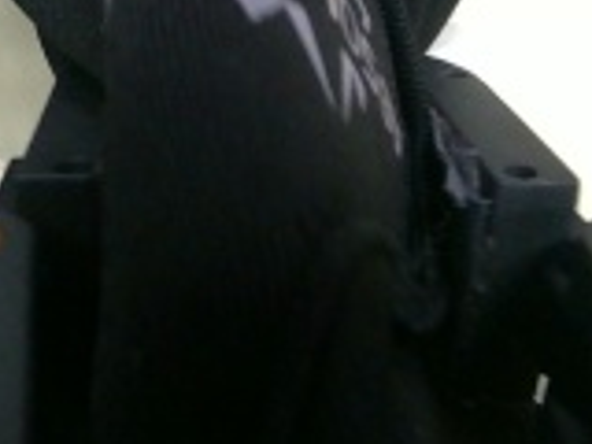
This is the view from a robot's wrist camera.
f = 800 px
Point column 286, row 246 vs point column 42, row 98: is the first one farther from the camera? no
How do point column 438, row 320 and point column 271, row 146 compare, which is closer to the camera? point column 271, row 146
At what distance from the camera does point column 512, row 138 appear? 8.6 centimeters
